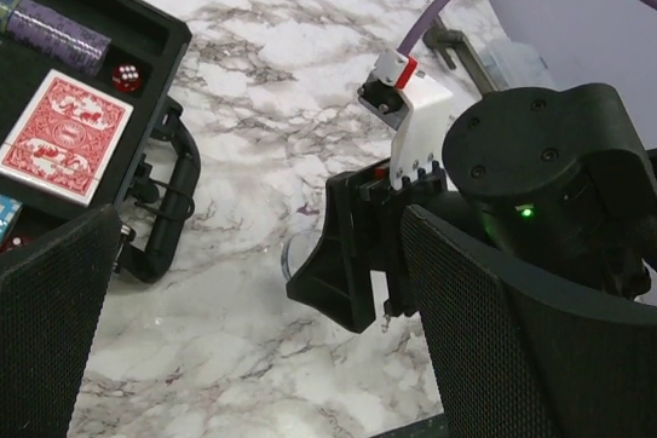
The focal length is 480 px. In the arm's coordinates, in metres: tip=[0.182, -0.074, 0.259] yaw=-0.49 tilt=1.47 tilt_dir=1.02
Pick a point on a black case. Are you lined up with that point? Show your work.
Black case: pixel (149, 38)
Spot straight below the gripper: (99, 354)
Offset right in the image ≈ -0.016 m, ignoring height (the point only appears right of the landing spot because of the viewpoint)
Offset up in the image ≈ 0.277 m
Image right, in the arm's axes = (cos(yaw), sin(yaw)) = (cos(-0.49), sin(-0.49)) = (0.882, -0.471)
Image up, in the arm's axes = (-sin(yaw), cos(yaw)) = (0.471, 0.882)
Move = offset right * image right + offset up * image up = -0.016 * (0.882, -0.471) + 0.277 * (0.471, 0.882) = (0.116, 0.252) m
Goal = tip + move = (0.182, -0.074) + (0.116, 0.252) = (0.298, 0.178) m
Distance to move = sqrt(0.116^2 + 0.252^2) = 0.277 m
Lined up (within 0.02 m)? 0.277 >= 0.02, so no
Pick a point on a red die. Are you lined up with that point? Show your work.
Red die: pixel (127, 80)
Spot straight below the gripper: (99, 354)
Offset right in the image ≈ -0.028 m, ignoring height (the point only appears right of the landing spot because of the viewpoint)
Offset up in the image ≈ 0.204 m
Image right, in the arm's axes = (cos(yaw), sin(yaw)) = (cos(-0.49), sin(-0.49)) = (0.882, -0.471)
Image up, in the arm's axes = (-sin(yaw), cos(yaw)) = (0.471, 0.882)
Move = offset right * image right + offset up * image up = -0.028 * (0.882, -0.471) + 0.204 * (0.471, 0.882) = (0.071, 0.193) m
Goal = tip + move = (0.182, -0.074) + (0.071, 0.193) = (0.253, 0.119) m
Distance to move = sqrt(0.071^2 + 0.193^2) = 0.206 m
Lined up (within 0.02 m)? 0.206 >= 0.02, so no
